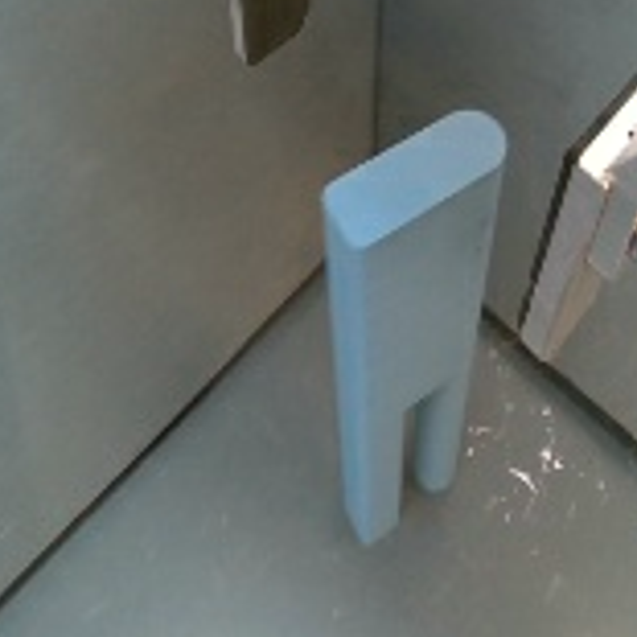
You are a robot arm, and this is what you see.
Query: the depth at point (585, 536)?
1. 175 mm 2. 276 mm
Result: 2
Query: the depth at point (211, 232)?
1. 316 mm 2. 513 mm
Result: 1
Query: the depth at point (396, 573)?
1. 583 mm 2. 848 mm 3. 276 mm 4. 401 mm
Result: 3
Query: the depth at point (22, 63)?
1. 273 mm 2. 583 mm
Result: 1
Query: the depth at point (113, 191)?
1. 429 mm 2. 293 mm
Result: 2
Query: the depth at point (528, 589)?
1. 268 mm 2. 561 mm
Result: 1
